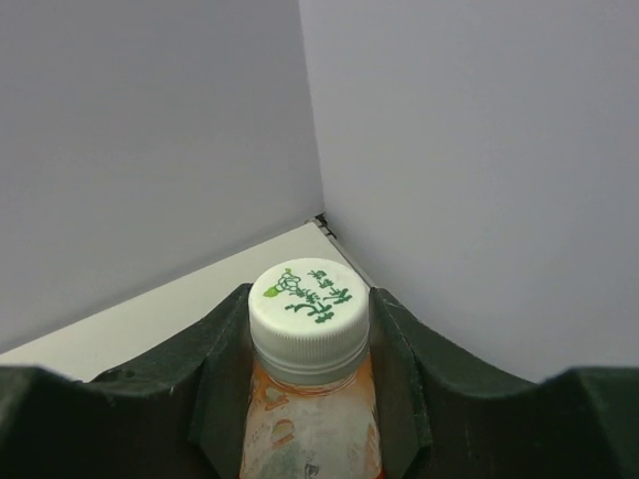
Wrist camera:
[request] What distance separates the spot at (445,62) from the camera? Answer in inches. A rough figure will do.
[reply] The spot at (445,62) lies at roughly 17 inches from the camera.
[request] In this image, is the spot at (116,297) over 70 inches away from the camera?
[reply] No
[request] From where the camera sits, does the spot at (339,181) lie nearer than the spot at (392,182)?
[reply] No
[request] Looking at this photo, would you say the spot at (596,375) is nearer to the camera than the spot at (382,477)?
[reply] Yes
